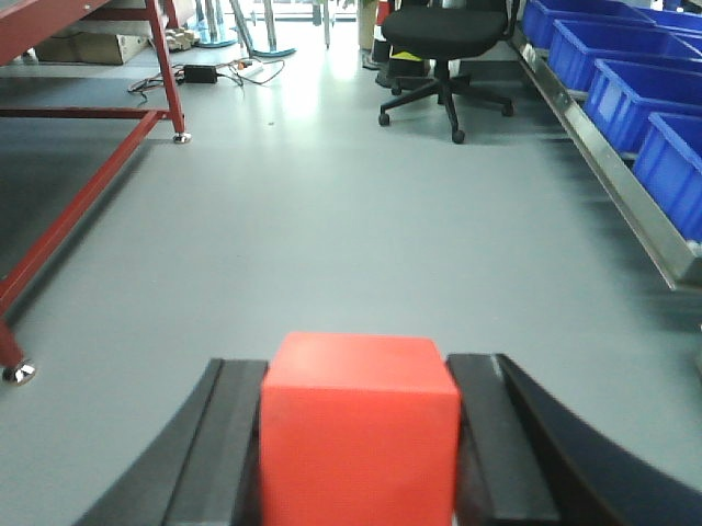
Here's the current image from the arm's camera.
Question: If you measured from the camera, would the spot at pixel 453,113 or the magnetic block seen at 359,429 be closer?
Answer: the magnetic block seen at 359,429

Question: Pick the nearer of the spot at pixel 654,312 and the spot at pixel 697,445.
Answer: the spot at pixel 697,445

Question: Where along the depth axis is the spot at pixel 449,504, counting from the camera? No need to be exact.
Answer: ~0.1 metres

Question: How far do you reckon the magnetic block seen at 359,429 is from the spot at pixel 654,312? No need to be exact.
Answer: ~1.7 metres

